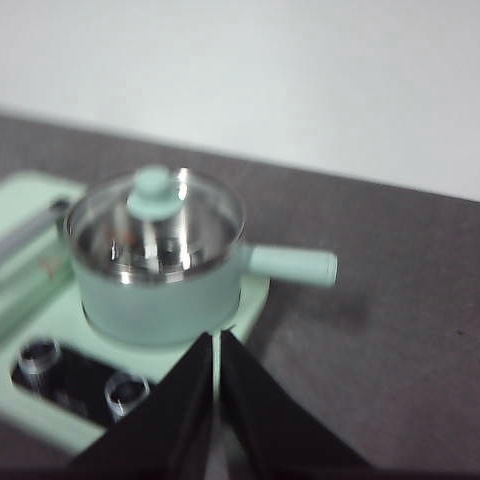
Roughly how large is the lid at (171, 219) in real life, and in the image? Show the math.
Physical span ~ 15.1 cm
Endpoints: (76, 257), (234, 195)
Apparent span = sqrt((234 - 76)**2 + (257 - 195)**2) = 170 px
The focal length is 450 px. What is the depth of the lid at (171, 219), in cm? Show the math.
Depth = focal length * physical span / apparent span = 450 * 15.1 / 170 = 40.0 cm
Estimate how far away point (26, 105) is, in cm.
95.4
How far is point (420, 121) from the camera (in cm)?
65.9
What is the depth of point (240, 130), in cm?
78.8
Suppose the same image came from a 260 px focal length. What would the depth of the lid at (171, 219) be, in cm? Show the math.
Depth = focal length * physical span / apparent span = 260 * 15.1 / 170 = 23.1 cm
